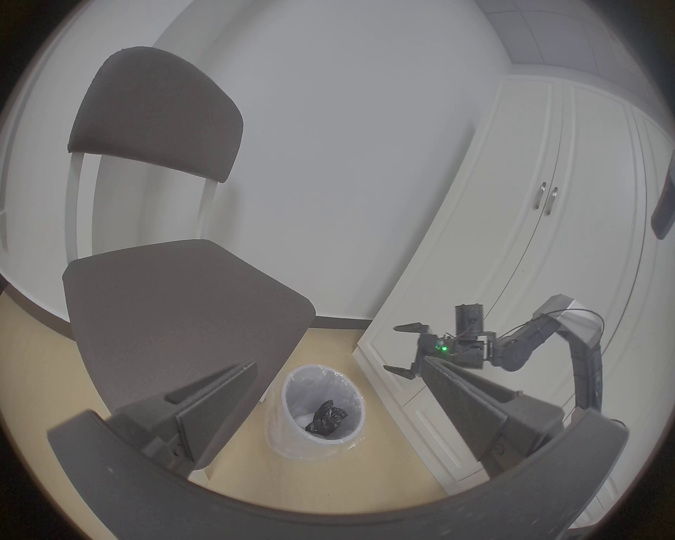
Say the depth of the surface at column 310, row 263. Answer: 81.7 centimeters
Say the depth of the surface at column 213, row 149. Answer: 31.1 centimeters
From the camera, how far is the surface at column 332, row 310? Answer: 102.9 centimeters
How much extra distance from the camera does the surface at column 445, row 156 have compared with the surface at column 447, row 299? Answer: 19.2 centimeters
